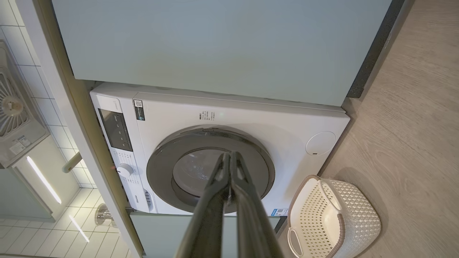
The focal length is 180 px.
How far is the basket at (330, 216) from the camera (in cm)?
64.2
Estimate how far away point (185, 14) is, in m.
0.402
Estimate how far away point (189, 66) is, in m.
0.465
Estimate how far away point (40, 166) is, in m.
1.007
